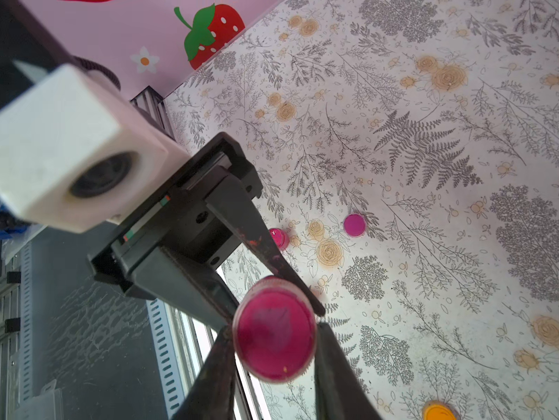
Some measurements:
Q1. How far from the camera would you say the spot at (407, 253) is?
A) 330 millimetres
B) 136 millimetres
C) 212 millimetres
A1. A) 330 millimetres

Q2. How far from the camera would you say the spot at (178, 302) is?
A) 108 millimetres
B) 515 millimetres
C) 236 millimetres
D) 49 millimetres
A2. A) 108 millimetres

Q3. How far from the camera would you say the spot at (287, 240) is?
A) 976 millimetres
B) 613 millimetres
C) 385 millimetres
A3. C) 385 millimetres

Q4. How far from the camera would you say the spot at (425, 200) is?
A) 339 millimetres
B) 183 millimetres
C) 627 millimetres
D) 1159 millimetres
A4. A) 339 millimetres

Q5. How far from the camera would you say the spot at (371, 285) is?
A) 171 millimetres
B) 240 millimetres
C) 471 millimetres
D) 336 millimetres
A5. D) 336 millimetres

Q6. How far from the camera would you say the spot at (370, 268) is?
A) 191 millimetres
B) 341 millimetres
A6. B) 341 millimetres

